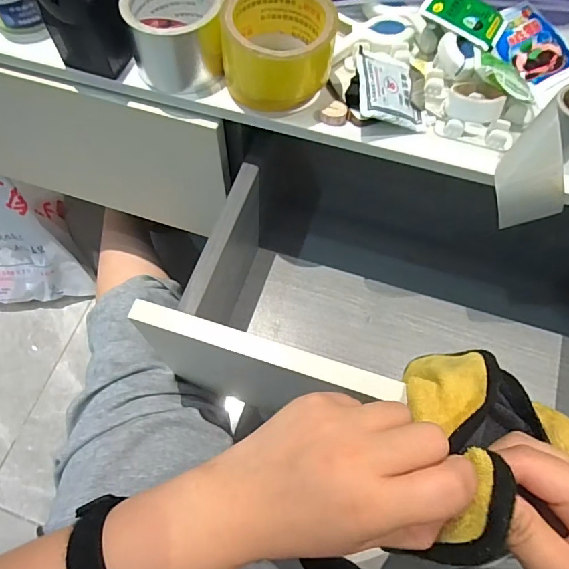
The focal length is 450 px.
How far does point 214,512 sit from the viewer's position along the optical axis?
211mm

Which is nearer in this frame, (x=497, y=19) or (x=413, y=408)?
(x=413, y=408)

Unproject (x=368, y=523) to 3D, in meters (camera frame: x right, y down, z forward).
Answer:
(0.035, 0.100, 0.184)

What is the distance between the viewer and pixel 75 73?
445 millimetres

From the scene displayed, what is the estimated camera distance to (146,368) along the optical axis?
1.662 ft

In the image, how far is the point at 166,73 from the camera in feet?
1.40

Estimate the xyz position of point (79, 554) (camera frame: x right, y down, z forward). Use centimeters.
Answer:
(-10.7, 14.2, 22.3)

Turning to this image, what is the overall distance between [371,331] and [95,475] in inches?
13.30

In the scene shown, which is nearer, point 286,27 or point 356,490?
point 356,490

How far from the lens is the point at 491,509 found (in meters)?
0.19

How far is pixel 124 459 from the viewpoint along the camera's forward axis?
421mm

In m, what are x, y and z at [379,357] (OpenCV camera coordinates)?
(0.112, 0.087, 0.535)

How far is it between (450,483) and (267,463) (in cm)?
8.4

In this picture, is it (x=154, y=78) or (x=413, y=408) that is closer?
(x=413, y=408)

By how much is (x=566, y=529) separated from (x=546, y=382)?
0.37 metres

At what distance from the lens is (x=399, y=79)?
1.354 feet

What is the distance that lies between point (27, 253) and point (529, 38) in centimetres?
76.9

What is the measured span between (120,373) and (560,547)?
430 millimetres

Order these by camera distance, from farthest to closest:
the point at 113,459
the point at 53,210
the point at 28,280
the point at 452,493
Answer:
the point at 53,210 → the point at 28,280 → the point at 113,459 → the point at 452,493

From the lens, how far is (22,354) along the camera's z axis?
0.78 m

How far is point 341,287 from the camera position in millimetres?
570

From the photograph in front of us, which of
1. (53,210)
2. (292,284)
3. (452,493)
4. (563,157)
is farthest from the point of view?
(53,210)

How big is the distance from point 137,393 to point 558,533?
0.40 m
